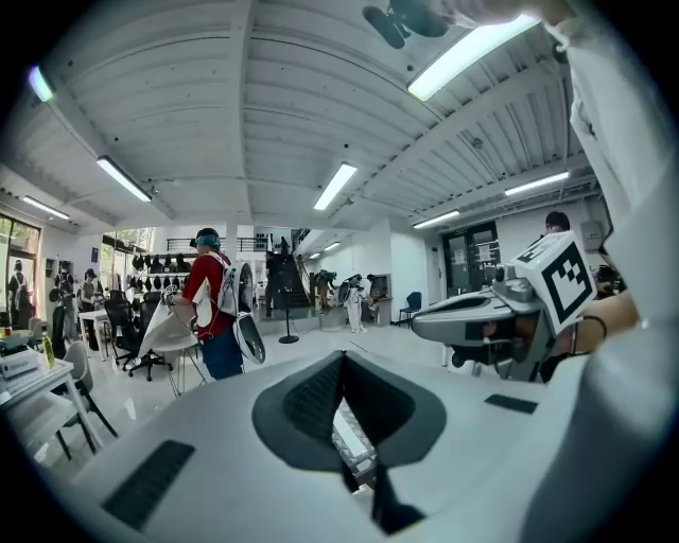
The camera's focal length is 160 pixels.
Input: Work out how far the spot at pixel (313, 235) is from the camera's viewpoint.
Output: 468.1 cm
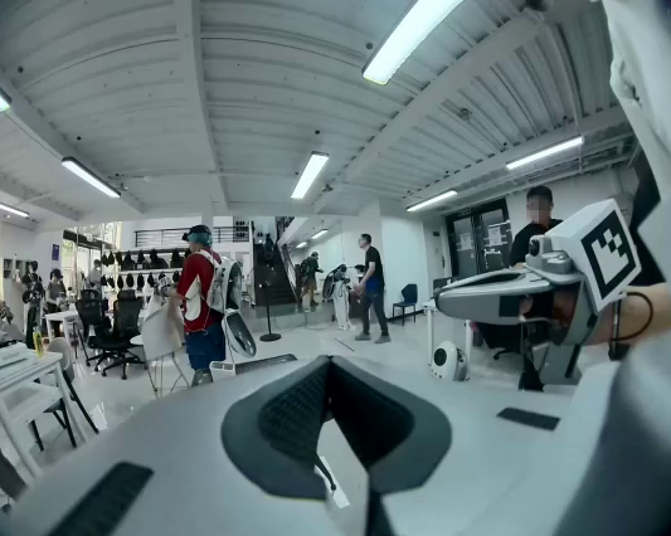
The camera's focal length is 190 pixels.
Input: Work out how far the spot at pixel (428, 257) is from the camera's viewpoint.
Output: 460.4 cm
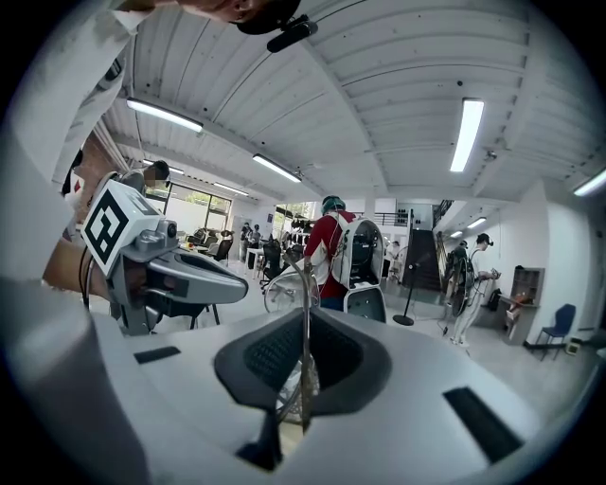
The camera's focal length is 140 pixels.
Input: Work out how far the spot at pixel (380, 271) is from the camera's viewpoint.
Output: 93.4 cm
